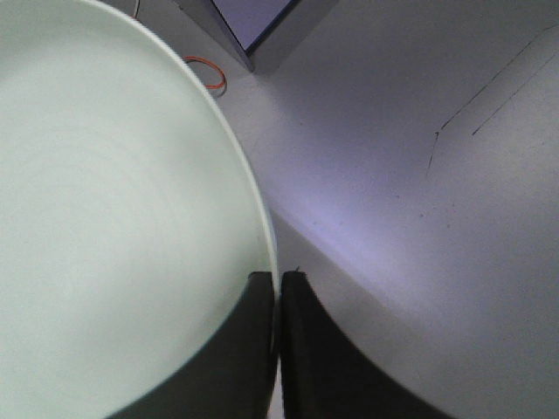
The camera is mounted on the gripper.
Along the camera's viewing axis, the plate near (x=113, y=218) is 16.3 cm out.
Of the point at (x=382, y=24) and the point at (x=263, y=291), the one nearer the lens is the point at (x=263, y=291).
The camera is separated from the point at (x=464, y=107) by 107.0 cm.
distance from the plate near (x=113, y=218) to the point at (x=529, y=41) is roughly 122.3 cm
